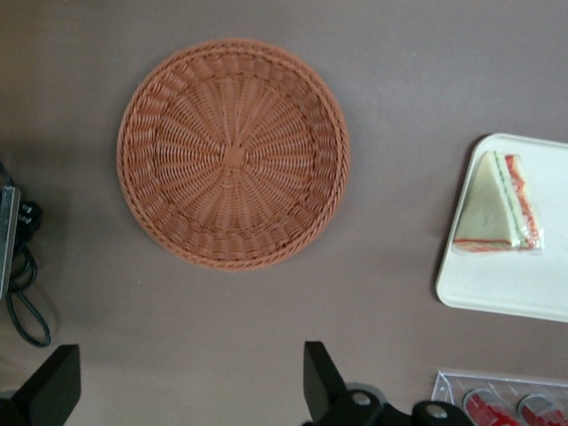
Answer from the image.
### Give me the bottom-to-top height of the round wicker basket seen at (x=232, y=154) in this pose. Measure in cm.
5.8

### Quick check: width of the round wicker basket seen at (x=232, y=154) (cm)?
29.2

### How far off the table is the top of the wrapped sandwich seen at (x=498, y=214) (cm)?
10.3

